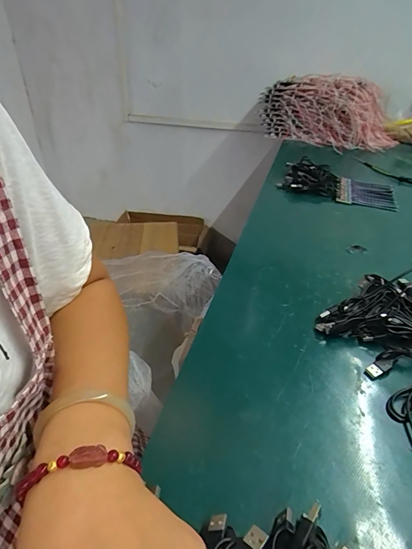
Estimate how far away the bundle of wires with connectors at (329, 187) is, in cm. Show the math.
Endpoints: (276, 185), (396, 211)
Physical size ≈ 29.1 cm
Apparent size = √((396 − 276)² + (211 − 185)²) = 123 px
Focal length ≈ 340 px
Depth = focal length × physical size / apparent size = 340 × 29.1 / 123 = 80.4 cm
